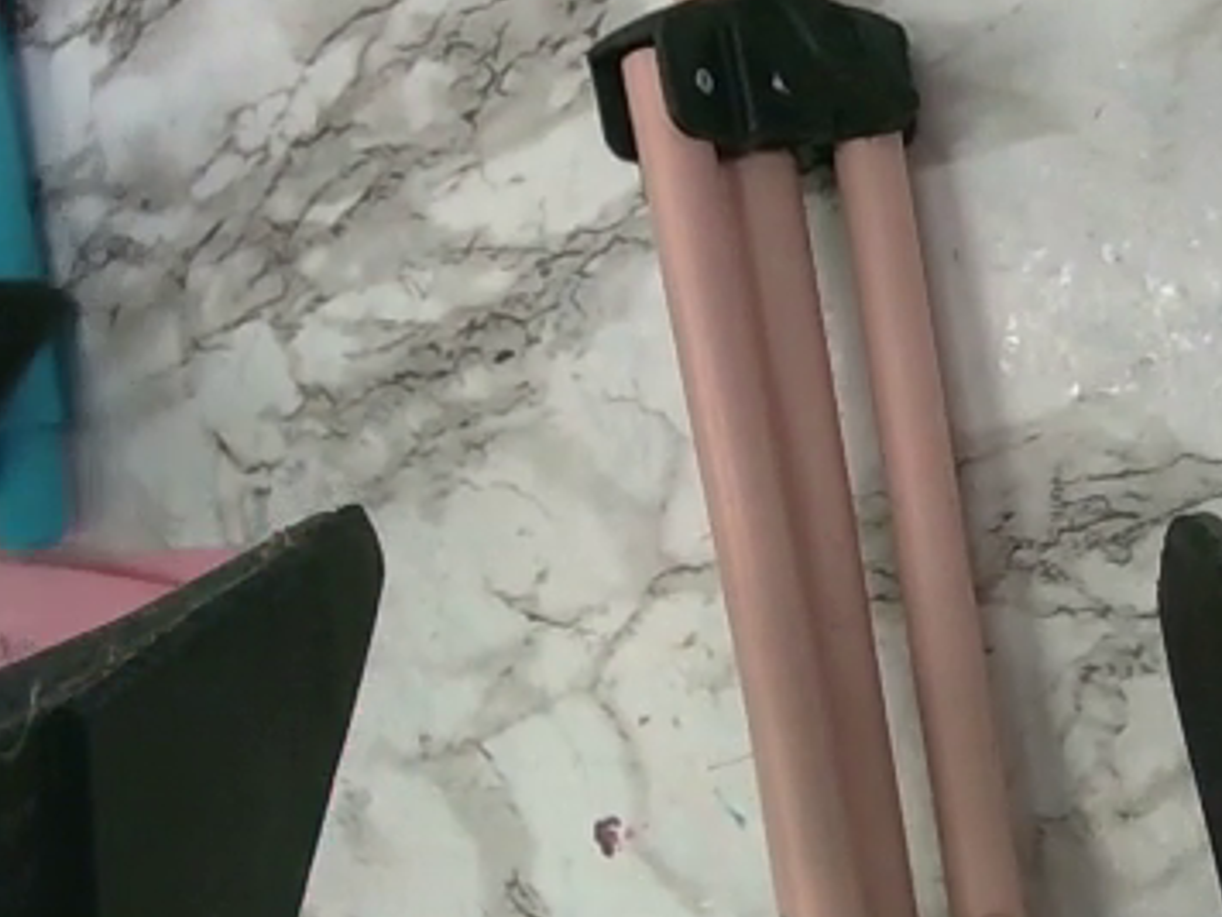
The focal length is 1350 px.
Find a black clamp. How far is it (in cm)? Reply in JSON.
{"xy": [770, 66], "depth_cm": 23.2}
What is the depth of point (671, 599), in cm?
29.5
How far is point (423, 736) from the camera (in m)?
0.337
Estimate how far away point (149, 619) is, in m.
0.111
